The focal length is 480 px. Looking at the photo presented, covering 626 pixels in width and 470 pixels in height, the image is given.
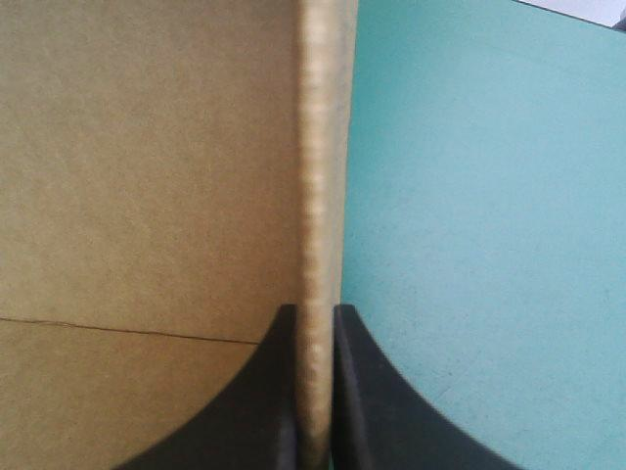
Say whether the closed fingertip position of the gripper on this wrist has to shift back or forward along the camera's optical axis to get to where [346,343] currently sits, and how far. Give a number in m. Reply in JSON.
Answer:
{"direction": "back", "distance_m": 0.026}

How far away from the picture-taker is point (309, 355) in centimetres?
8.7

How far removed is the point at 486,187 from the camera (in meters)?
0.359

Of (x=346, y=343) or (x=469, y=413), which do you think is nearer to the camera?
(x=346, y=343)

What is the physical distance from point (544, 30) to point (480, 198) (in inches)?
6.47

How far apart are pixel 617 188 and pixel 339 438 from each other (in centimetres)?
34.4

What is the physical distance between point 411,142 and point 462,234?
0.271 feet

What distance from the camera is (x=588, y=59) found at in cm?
39.1

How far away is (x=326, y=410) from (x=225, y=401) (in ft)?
0.070

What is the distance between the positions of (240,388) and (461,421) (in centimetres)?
26.4

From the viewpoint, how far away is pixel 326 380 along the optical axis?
0.088 meters

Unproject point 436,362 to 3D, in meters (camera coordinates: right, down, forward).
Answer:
(0.081, 0.098, 0.316)

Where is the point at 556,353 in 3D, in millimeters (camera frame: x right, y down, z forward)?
(156, 91, 312)

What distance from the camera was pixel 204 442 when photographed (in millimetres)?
65

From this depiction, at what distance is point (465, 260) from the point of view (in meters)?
0.340

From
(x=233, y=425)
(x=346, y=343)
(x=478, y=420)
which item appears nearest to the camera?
(x=233, y=425)

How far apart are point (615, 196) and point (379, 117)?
0.590 ft

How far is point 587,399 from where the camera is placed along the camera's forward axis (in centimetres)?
30.0

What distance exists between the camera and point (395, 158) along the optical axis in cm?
37.4

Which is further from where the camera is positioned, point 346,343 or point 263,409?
point 346,343

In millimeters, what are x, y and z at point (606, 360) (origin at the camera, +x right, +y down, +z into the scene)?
(186, 94, 308)

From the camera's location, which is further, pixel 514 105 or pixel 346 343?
pixel 514 105

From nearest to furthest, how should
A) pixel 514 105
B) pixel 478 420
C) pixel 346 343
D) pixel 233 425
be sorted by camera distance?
pixel 233 425 → pixel 346 343 → pixel 478 420 → pixel 514 105

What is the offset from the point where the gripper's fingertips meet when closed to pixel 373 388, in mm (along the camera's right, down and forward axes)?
(9, -3, -41)

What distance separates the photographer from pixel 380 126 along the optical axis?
1.265ft

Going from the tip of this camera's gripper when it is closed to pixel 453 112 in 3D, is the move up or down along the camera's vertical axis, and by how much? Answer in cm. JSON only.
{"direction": "up", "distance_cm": 11.1}

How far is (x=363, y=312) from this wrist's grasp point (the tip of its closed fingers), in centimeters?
21.6
